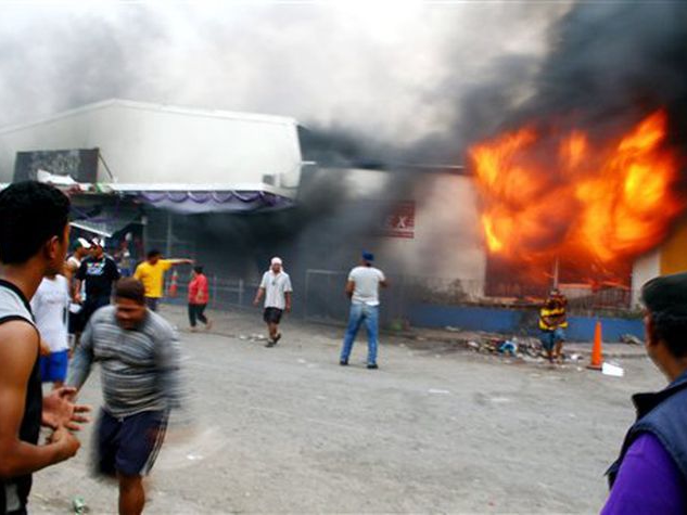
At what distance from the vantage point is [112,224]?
16173 mm

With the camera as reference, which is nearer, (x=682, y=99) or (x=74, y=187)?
(x=682, y=99)

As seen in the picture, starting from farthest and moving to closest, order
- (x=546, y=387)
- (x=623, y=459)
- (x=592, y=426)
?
(x=546, y=387) > (x=592, y=426) > (x=623, y=459)

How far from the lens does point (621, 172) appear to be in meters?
11.4

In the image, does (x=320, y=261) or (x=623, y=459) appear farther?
(x=320, y=261)

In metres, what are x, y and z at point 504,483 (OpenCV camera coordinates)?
(1.07, 1.50, 4.16)

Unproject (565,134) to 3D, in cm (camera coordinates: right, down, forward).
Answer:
(407, -224, 1141)

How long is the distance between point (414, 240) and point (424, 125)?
2.41 metres

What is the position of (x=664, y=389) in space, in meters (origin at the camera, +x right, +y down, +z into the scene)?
(0.72, 0.30, 1.40)

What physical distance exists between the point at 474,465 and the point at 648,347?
3169 mm

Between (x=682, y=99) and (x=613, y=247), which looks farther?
(x=613, y=247)

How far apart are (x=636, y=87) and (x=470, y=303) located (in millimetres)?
5147

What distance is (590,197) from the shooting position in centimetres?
1176

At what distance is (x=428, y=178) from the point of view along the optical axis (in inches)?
507

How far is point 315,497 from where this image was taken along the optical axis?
3.75 metres

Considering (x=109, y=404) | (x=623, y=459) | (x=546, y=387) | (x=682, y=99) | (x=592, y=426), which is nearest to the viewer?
(x=623, y=459)

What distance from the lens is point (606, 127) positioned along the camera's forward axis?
1094 centimetres

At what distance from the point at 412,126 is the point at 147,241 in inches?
299

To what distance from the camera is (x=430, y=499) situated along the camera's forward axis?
3797 mm

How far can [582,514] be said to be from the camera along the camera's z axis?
3.72 metres

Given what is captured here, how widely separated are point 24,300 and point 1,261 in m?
0.13

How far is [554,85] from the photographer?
437 inches

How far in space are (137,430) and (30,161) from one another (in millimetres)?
17856
